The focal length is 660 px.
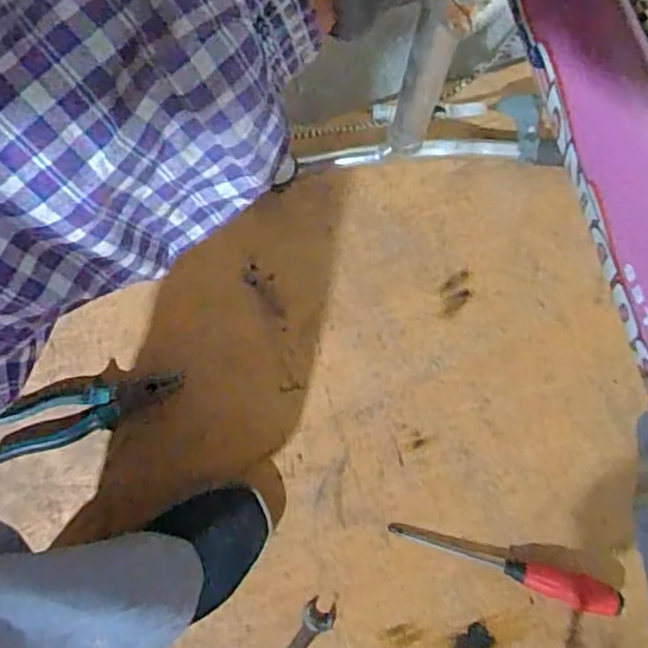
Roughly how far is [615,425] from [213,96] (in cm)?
61.6

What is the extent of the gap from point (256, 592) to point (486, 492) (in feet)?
0.809

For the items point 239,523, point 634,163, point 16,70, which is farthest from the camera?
point 239,523

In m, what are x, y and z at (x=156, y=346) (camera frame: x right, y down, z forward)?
(-0.177, 0.024, 0.704)

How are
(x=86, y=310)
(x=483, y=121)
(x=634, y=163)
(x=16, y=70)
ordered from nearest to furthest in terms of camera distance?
(x=16, y=70) < (x=634, y=163) < (x=86, y=310) < (x=483, y=121)

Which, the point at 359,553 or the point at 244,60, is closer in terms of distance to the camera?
the point at 244,60

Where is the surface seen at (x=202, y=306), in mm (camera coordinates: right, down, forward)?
(-130, -19, 713)

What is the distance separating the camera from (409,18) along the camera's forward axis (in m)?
0.775

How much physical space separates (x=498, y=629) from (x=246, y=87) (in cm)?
59.3

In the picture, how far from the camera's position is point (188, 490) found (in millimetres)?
655

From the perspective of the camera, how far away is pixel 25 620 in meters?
0.322

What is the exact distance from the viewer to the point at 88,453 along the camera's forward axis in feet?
2.217

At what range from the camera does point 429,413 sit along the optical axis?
0.679 m

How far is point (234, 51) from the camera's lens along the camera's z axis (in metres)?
0.197

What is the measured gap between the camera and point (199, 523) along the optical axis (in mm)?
628

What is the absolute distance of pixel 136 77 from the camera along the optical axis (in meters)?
0.188

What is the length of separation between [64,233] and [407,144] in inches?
17.27

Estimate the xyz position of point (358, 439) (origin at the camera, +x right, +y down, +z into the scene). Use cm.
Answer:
(3.5, 11.6, 66.7)

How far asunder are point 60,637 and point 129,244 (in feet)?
0.847

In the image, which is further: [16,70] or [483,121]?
[483,121]

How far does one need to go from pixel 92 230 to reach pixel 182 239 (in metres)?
0.047

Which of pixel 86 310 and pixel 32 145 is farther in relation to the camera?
pixel 86 310

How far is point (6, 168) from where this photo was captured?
0.189 m
